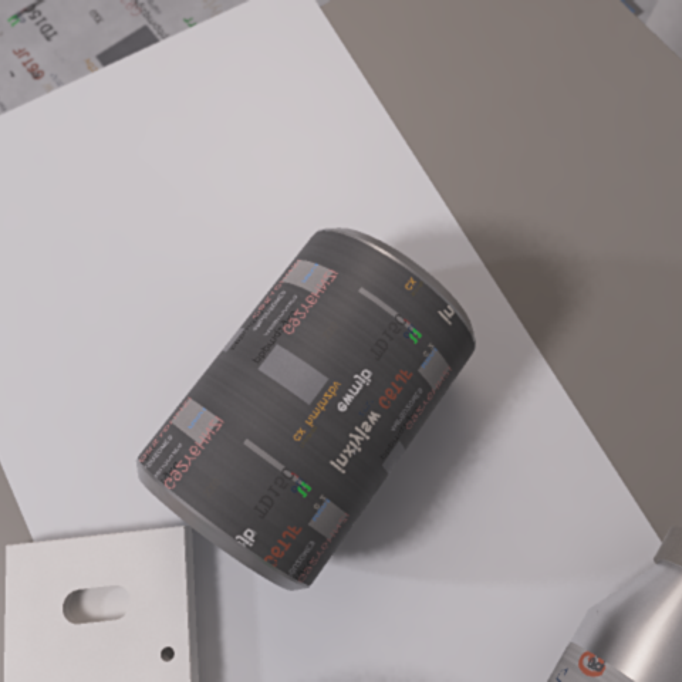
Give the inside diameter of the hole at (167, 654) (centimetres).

0.5

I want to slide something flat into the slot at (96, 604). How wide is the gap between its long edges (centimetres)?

1.2

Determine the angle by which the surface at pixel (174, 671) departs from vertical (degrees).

90

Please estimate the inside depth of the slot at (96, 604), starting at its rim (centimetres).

0.6

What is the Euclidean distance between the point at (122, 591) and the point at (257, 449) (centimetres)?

10.1

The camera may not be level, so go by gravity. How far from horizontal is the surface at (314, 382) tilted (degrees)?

4

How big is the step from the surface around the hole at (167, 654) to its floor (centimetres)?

0.8

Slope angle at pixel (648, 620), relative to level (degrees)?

43

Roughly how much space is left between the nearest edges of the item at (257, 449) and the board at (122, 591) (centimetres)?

0.7

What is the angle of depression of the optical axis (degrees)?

74

